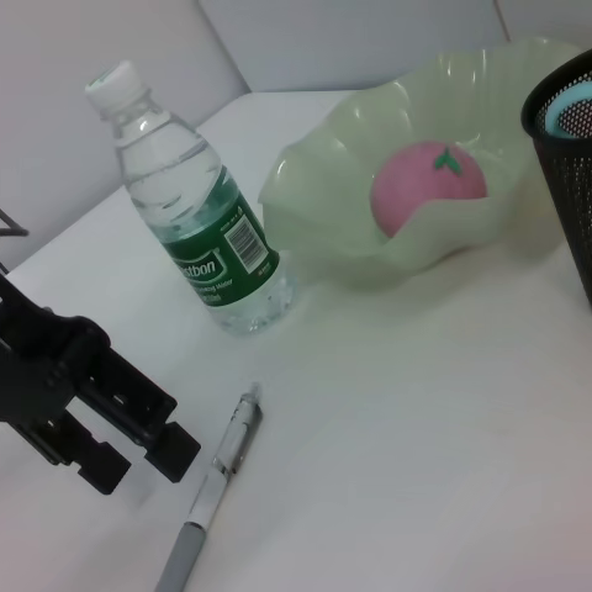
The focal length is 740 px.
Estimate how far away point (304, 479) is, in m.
0.359
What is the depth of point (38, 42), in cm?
79.9
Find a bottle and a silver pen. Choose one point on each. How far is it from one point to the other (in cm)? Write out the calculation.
Bottle: at (185, 196), depth ≈ 42.8 cm
Silver pen: at (246, 419), depth ≈ 40.4 cm
Difference in the image plane ≈ 12.9 cm
Depth difference = 42.8 − 40.4 = 2.4 cm
Distance = √(difference in the image plane² + depth difference²) = √(12.9² + 2.4²) = 13.1 cm
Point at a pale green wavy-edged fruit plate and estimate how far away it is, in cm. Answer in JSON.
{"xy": [465, 99], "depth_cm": 52.1}
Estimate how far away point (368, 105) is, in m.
0.544
